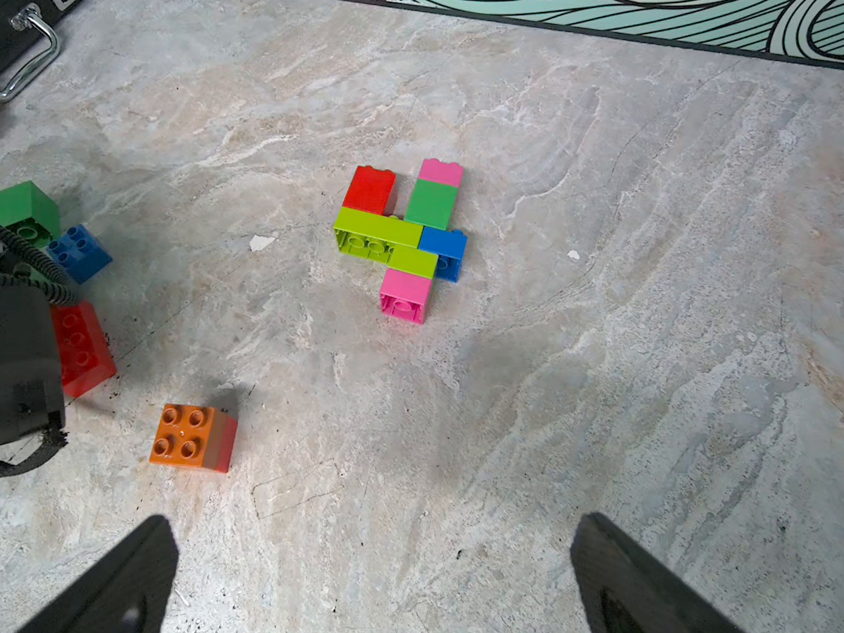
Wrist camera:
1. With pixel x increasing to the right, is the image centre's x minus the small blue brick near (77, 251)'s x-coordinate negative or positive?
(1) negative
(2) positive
2
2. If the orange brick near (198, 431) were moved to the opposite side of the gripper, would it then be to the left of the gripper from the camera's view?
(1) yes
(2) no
2
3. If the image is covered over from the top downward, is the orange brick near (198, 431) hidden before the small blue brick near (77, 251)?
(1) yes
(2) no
2
